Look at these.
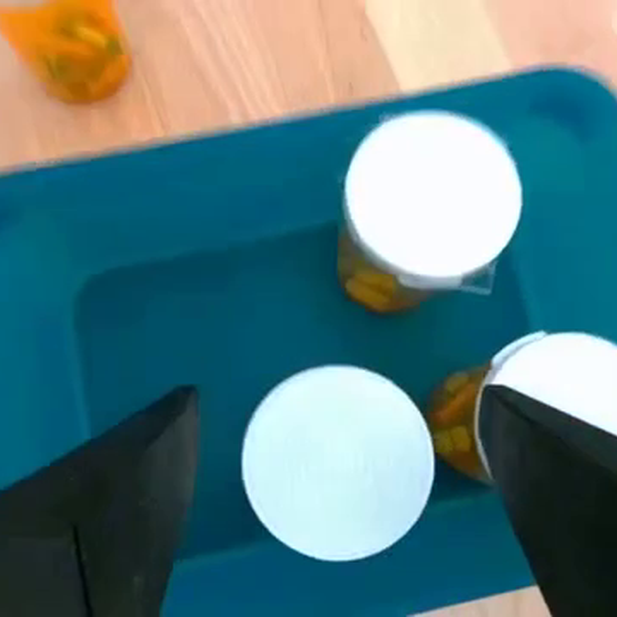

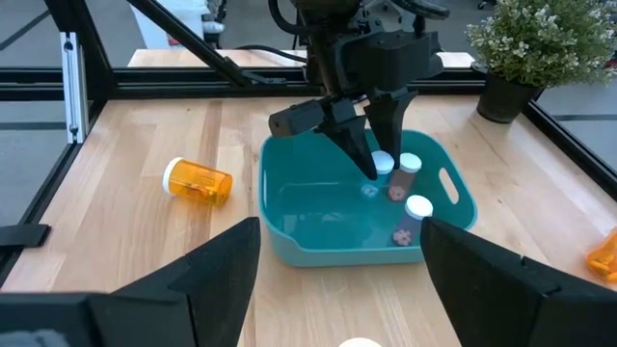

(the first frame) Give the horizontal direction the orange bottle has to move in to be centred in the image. right
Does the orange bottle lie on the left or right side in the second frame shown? left
